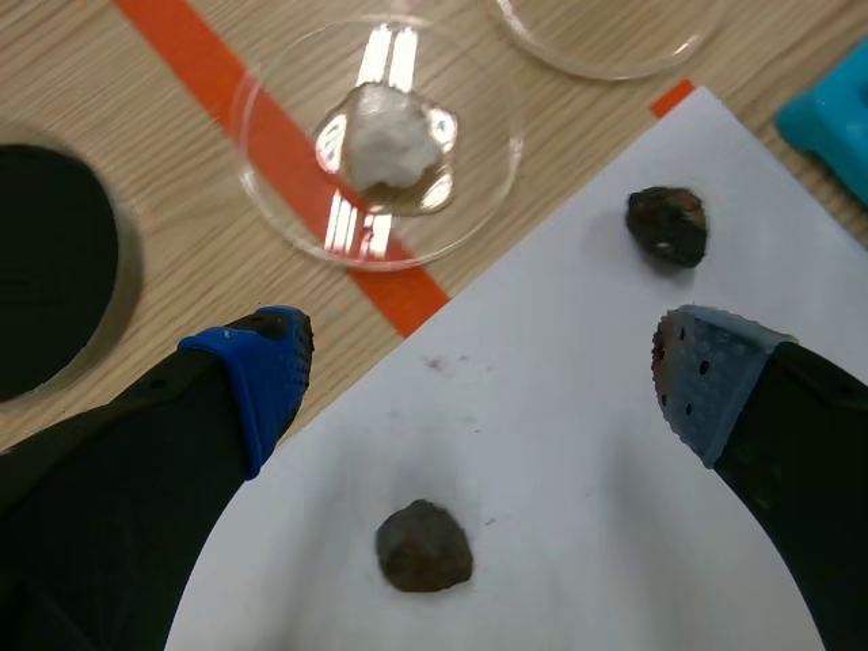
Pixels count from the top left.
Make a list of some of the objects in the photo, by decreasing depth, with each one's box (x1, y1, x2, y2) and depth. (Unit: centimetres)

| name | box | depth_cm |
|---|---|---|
| clear glass petri dish | [483, 0, 727, 80] | 18.5 |
| orange tape strip | [651, 80, 696, 118] | 18.3 |
| orange tape strip | [114, 0, 449, 336] | 17.9 |
| clear glass petri dish | [232, 15, 524, 271] | 17.6 |
| turquoise plastic object | [776, 39, 868, 206] | 16.7 |
| white paper sheet | [168, 90, 868, 651] | 16.4 |
| round black container | [0, 138, 141, 401] | 16.3 |
| white wet lump | [347, 84, 441, 191] | 16.1 |
| dark brown rock | [627, 186, 708, 269] | 15.7 |
| dark brown rock | [376, 500, 473, 593] | 13.9 |

